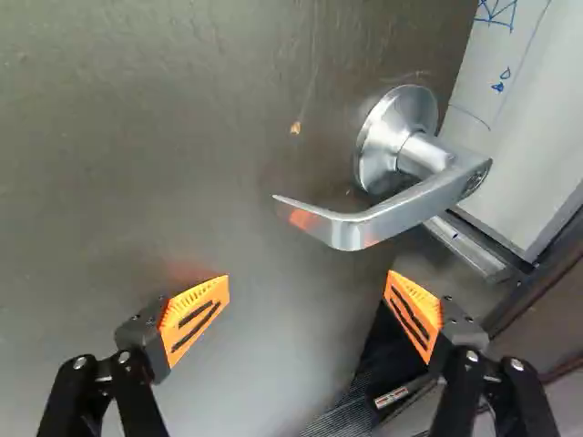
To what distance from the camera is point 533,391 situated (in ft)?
0.281

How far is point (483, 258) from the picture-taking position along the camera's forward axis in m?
0.493

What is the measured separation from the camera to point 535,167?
0.397m

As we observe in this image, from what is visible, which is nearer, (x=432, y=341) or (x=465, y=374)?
(x=465, y=374)

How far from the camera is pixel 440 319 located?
0.388ft

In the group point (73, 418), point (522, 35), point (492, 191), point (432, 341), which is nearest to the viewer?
point (73, 418)

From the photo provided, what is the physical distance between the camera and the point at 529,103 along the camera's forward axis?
0.375 m

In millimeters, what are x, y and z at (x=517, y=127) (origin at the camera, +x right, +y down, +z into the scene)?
(417, -192, 403)

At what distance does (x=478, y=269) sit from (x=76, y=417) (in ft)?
2.056

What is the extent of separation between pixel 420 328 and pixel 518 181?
501mm

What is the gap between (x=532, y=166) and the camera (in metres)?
0.400

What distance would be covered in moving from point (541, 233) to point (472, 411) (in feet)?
1.752

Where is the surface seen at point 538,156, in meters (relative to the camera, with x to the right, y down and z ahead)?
(0.440, -0.131, 0.387)

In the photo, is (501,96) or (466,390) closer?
(466,390)

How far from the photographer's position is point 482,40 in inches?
16.37

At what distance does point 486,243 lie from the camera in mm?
505

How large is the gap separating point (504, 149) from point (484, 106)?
0.101 meters

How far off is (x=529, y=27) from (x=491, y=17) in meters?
0.080

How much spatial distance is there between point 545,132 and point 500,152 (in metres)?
0.080

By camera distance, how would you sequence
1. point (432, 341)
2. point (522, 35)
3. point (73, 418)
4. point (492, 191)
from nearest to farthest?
point (73, 418) < point (432, 341) < point (522, 35) < point (492, 191)

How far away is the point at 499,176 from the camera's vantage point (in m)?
0.459

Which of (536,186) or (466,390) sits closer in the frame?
(466,390)

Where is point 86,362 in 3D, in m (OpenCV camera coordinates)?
(-0.100, 0.064, 0.099)
